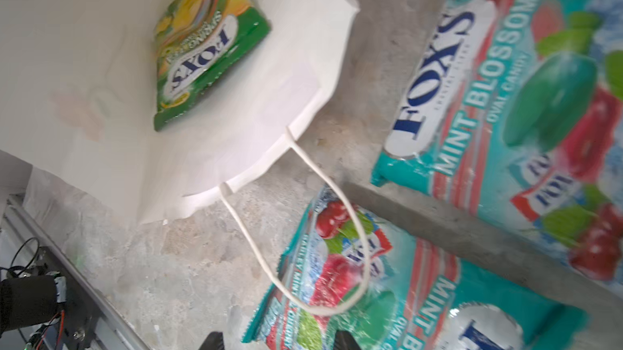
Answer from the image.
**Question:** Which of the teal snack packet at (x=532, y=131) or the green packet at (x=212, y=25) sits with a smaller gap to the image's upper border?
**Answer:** the green packet

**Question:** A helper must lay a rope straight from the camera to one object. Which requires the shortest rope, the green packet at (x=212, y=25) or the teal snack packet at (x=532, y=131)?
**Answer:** the teal snack packet

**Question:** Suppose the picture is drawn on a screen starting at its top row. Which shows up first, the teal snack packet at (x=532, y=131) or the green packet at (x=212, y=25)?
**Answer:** the green packet

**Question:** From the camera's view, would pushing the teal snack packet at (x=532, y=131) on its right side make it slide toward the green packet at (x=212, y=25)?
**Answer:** yes

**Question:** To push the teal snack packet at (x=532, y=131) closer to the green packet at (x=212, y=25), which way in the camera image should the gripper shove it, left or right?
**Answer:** left

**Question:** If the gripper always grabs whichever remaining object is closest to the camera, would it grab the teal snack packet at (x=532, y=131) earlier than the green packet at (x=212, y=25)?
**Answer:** yes

